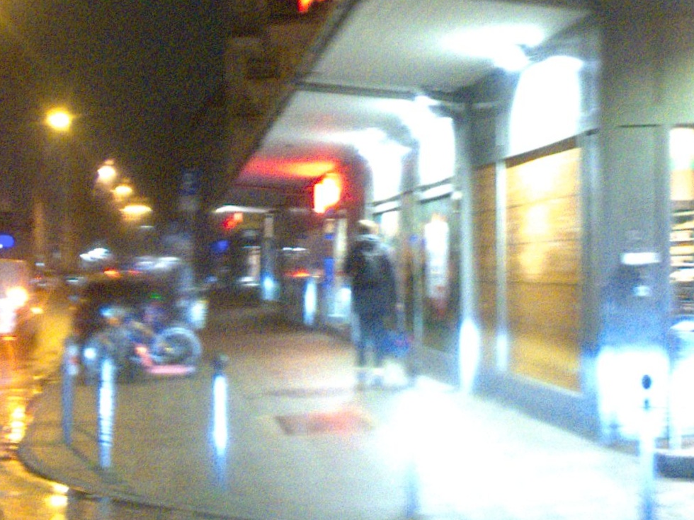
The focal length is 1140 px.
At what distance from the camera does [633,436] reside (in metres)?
9.05

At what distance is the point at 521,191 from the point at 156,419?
4.46 meters

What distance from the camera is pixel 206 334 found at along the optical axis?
1764 centimetres

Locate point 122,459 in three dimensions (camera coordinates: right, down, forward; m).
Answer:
(-1.83, 1.55, 9.37)

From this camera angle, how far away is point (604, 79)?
910 cm

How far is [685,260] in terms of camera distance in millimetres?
8977

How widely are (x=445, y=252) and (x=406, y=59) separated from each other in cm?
357

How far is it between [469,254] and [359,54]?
8.92 ft

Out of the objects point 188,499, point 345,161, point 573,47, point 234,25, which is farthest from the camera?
point 234,25

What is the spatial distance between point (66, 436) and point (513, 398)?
4440 mm

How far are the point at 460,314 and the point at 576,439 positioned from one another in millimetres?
3911

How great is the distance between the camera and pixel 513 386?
11.7 metres

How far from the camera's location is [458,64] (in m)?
11.9

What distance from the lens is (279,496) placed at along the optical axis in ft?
25.9

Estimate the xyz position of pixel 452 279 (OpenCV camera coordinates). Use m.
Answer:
(1.33, 0.24, 14.32)

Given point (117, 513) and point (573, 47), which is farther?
point (573, 47)

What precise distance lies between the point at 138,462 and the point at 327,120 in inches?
329

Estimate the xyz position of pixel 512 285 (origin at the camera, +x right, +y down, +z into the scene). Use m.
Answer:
(1.72, 0.25, 11.87)

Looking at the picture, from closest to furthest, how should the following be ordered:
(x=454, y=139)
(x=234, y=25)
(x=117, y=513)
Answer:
(x=117, y=513) < (x=454, y=139) < (x=234, y=25)

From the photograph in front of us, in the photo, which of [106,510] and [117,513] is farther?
[106,510]

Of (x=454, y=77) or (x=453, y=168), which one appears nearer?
(x=454, y=77)

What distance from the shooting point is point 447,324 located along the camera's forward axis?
14.5 metres

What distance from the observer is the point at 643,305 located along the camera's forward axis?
9023 millimetres
